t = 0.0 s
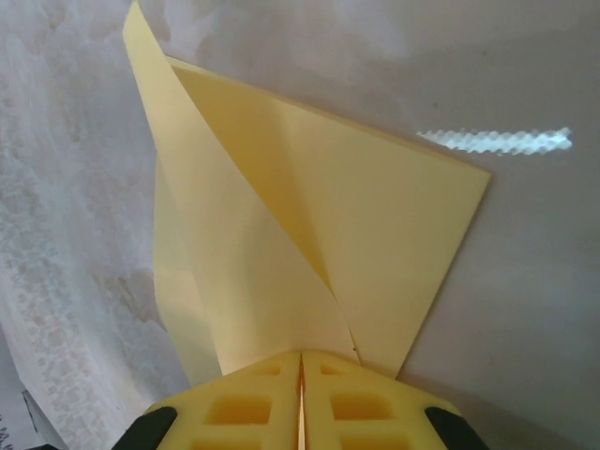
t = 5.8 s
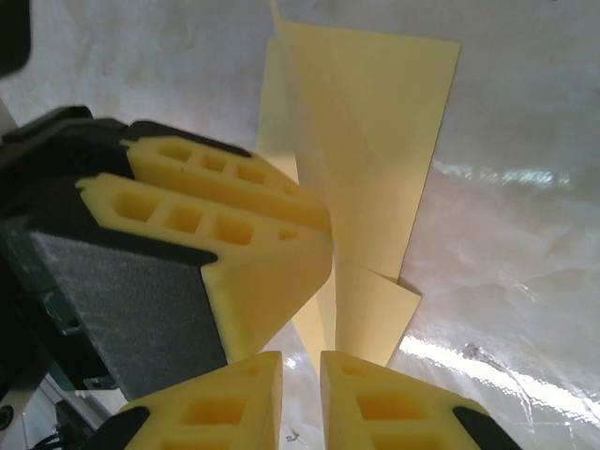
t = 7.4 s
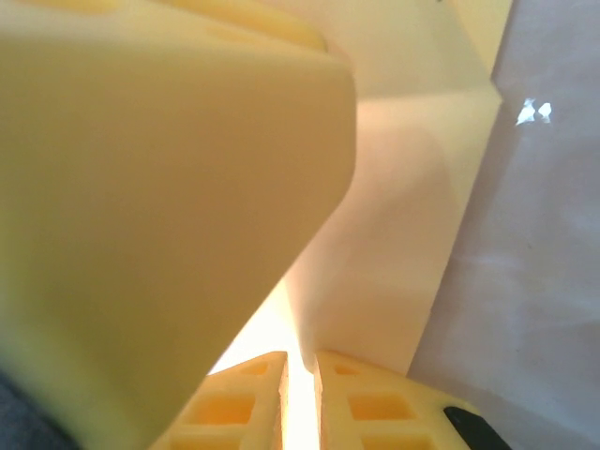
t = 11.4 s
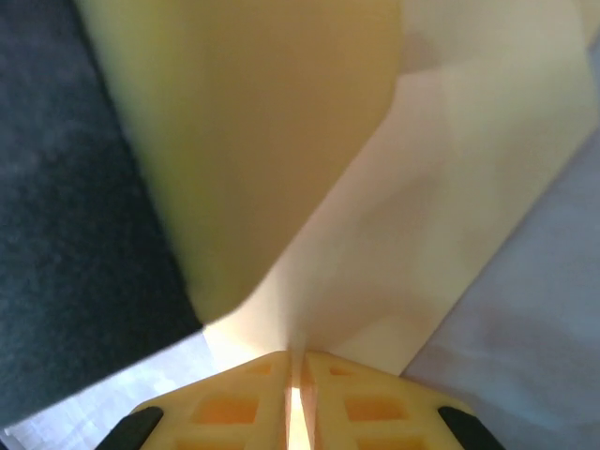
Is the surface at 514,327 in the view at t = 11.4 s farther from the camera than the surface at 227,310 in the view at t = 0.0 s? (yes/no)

no

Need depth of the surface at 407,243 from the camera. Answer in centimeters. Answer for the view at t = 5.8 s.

approx. 15.6 cm

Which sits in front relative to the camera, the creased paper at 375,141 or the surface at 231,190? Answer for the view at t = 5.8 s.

the surface at 231,190

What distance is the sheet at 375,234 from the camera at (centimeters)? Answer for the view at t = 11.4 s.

approx. 7.0 cm

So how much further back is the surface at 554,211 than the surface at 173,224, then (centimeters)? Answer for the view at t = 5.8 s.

approx. 3.3 cm

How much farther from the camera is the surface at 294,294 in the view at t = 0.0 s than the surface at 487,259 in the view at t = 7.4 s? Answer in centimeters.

2.5 cm

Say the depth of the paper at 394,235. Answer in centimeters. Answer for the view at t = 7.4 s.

approx. 7.5 cm

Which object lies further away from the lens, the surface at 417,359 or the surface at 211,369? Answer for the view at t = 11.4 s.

the surface at 211,369

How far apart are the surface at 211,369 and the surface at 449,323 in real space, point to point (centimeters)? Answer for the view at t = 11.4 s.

approx. 8.0 cm

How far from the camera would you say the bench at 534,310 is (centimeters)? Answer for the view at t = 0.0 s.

approx. 5.9 cm

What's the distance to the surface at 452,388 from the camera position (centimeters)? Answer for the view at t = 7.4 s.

approx. 7.7 cm

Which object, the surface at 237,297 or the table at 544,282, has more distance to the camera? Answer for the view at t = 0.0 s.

the surface at 237,297

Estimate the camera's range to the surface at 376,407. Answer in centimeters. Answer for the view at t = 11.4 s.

approx. 7.1 cm

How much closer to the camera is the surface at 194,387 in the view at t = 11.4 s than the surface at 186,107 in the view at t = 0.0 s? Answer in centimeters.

2.8 cm

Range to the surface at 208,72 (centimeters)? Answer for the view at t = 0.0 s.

approx. 9.3 cm

